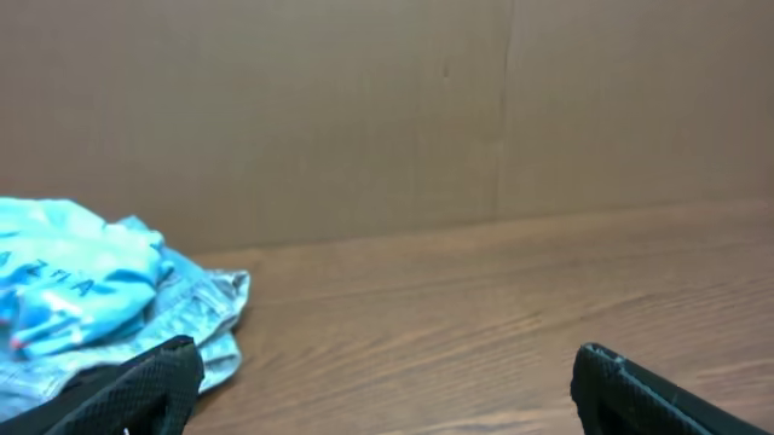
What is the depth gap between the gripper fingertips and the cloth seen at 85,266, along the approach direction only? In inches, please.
7.9
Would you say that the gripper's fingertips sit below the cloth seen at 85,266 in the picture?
yes
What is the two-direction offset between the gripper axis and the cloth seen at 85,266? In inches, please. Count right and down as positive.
[-9.9, 4.1]
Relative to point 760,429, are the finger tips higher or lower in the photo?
higher
